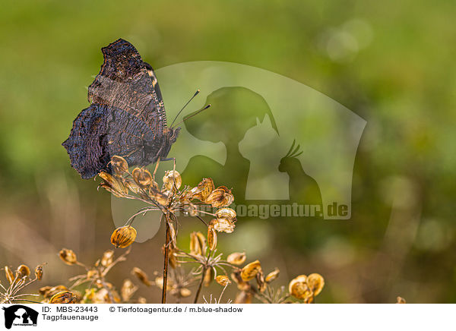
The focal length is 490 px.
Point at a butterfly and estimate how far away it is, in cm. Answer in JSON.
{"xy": [120, 116], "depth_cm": 14.3}
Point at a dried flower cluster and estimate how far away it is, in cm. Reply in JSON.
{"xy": [94, 281], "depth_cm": 13.9}
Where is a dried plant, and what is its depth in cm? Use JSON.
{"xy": [169, 206], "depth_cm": 12.5}
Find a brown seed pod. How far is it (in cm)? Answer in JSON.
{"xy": [113, 184], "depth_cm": 12.6}
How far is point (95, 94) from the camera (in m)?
0.14
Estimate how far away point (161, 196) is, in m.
0.12
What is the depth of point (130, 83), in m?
0.14
